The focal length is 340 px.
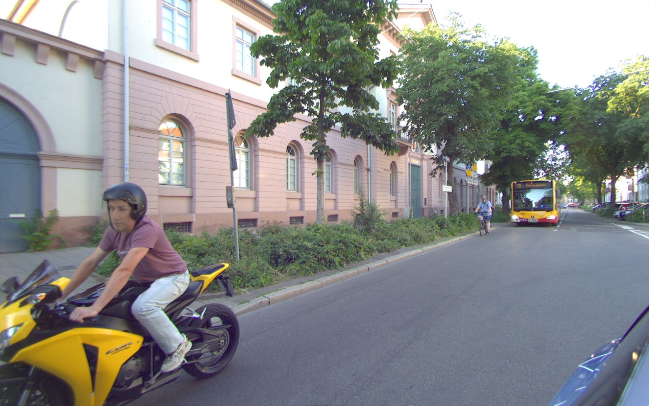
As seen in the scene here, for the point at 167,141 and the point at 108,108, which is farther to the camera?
the point at 167,141

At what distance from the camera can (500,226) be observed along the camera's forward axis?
70.6 ft

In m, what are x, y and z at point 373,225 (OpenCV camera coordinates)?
(2.10, 1.00, 13.16)

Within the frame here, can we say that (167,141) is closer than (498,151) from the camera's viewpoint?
Yes

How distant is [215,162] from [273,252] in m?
6.62

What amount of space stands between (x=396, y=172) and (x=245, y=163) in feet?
44.3

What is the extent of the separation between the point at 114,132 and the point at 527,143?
29.6 metres

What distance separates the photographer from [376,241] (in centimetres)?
1135

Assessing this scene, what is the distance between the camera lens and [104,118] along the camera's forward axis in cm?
989

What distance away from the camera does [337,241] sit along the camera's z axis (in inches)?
325

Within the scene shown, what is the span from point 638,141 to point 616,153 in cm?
955

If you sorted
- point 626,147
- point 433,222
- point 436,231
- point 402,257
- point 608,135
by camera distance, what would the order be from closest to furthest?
point 402,257, point 436,231, point 433,222, point 608,135, point 626,147

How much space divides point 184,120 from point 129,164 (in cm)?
258

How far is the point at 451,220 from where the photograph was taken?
1834 cm

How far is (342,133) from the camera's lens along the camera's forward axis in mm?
9919

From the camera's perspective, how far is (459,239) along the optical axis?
559 inches

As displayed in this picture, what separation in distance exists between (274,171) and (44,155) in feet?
27.0

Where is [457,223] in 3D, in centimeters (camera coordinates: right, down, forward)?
(689, 119, 1688)

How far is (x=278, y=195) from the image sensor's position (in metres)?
15.4

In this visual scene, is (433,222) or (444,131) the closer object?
(433,222)

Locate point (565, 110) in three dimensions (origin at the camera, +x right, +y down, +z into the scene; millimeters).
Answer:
(19543, -6763, 26734)

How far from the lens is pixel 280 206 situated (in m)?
15.5

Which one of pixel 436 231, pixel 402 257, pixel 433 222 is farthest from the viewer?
pixel 433 222
